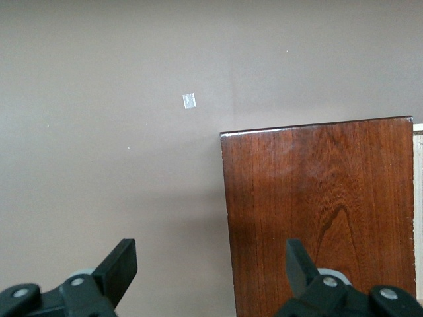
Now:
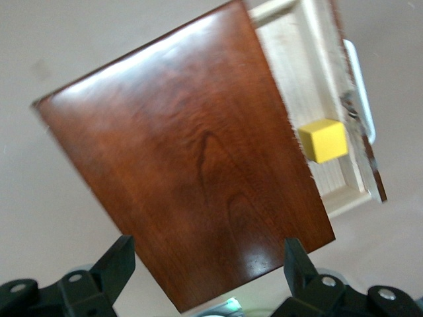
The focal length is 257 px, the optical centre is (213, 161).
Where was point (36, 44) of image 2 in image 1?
[194, 82]
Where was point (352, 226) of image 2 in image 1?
out of view
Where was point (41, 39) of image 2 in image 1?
[200, 80]
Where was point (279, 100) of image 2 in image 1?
[410, 203]
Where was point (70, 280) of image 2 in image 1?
on the gripper
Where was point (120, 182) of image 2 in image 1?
[254, 219]
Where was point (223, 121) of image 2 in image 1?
[358, 201]
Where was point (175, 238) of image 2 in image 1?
[273, 286]
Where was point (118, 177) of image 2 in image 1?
[254, 214]
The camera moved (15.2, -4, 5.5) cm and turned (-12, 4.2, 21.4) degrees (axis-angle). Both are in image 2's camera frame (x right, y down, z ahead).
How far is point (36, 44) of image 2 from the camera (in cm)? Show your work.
Same point in image 1: (194, 82)
Lens distortion: small
With the camera's turn undone = (194, 82) rotated by (12, -4.2, -21.4) degrees = (132, 36)
Shift in x = 132 − 36 = 96 px
Pixels from centre = 132 − 213 = -81 px
Depth = (focal length × move right − pixels from centre × move ahead) / shift = (257 × 15.2 − (-81) × 5.5) / 96 = (3906.4 − (-445.5)) / 96 = 4351.9 / 96 = 45.3 cm
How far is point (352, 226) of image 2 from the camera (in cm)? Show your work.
Same point in image 1: out of view, so can't triangulate
Depth by eye ≈ 61.5 cm
